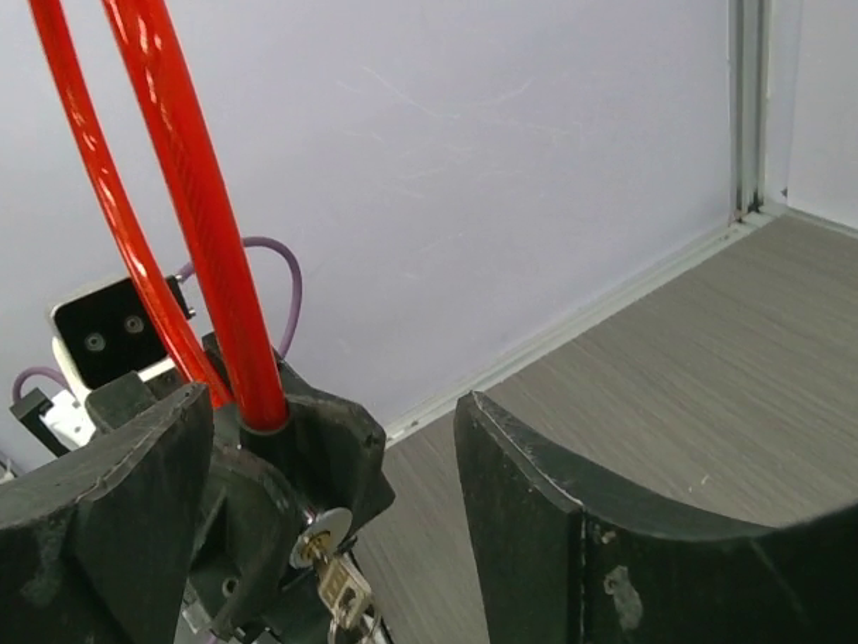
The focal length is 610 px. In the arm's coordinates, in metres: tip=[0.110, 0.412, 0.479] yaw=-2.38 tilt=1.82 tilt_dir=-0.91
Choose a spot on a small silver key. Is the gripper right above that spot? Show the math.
Small silver key: at (343, 589)
Spot straight below the gripper: (358, 445)
Error right in the picture: about -0.023 m
Error up in the picture: about -0.008 m
Picture right, in the arm's axes = (cos(yaw), sin(yaw)) = (cos(-2.38), sin(-2.38)) = (-0.724, -0.690)
Picture up, in the arm's axes = (-sin(yaw), cos(yaw)) = (0.690, -0.724)
Move = error right * picture right + error up * picture up = -0.023 * (-0.724, -0.690) + (-0.008) * (0.690, -0.724) = (0.011, 0.022) m
Target = tip + move = (0.110, 0.412) + (0.011, 0.022) = (0.121, 0.434) m
Distance to move = sqrt(0.011^2 + 0.022^2) = 0.025 m
Lined up (within 0.02 m)? 0.025 >= 0.02, so no
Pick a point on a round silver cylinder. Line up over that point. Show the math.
Round silver cylinder: at (322, 526)
Spot straight below the gripper: (358, 445)
Error right in the picture: about -0.023 m
Error up in the picture: about 0.003 m
Picture right, in the arm's axes = (cos(yaw), sin(yaw)) = (cos(-2.38), sin(-2.38)) = (-0.724, -0.690)
Picture up, in the arm's axes = (-sin(yaw), cos(yaw)) = (0.690, -0.724)
Move = error right * picture right + error up * picture up = -0.023 * (-0.724, -0.690) + 0.003 * (0.690, -0.724) = (0.019, 0.014) m
Target = tip + move = (0.110, 0.412) + (0.019, 0.014) = (0.129, 0.426) m
Distance to move = sqrt(0.019^2 + 0.014^2) = 0.024 m
Lined up already (within 0.02 m)? 0.024 >= 0.02, so no
